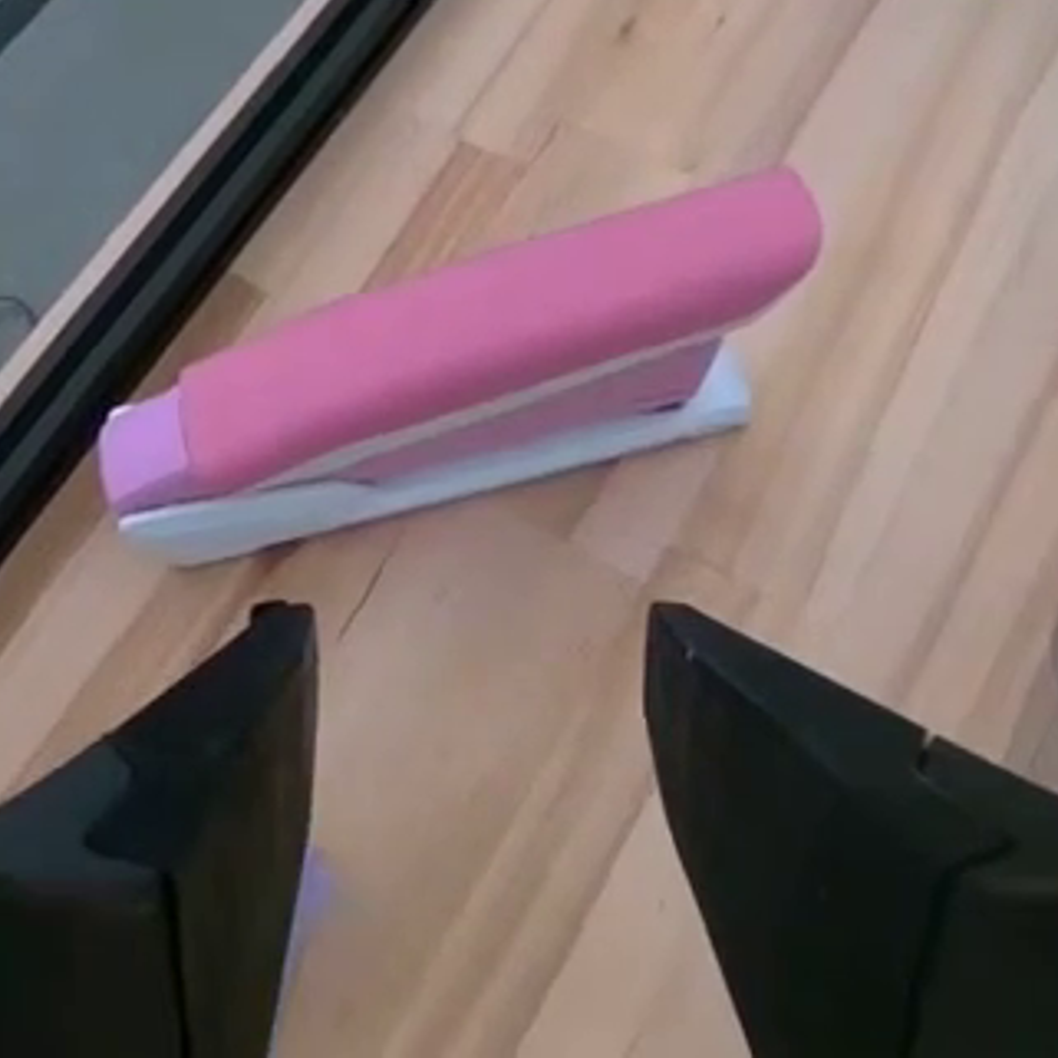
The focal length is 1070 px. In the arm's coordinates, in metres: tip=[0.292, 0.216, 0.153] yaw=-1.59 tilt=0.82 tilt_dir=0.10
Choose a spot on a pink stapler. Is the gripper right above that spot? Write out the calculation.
Pink stapler: at (463, 360)
Going straight down, the gripper lands at: (521, 859)
Offset right in the picture ≈ -0.007 m
Offset up in the picture ≈ 0.094 m
Picture right, in the arm's axes = (cos(yaw), sin(yaw)) = (cos(-1.59), sin(-1.59)) = (-0.019, -1.000)
Picture up, in the arm's axes = (-sin(yaw), cos(yaw)) = (1.000, -0.019)
Move = offset right · picture right + offset up · picture up = -0.007 · (-0.019, -1.000) + 0.094 · (1.000, -0.019) = (0.094, 0.005) m
Target = tip + move = (0.292, 0.216) + (0.094, 0.005) = (0.386, 0.221) m
Length of the move = √(0.094² + 0.005²) = 0.094 m
Lined up (within 0.02 m)? 0.094 ≥ 0.02, so no
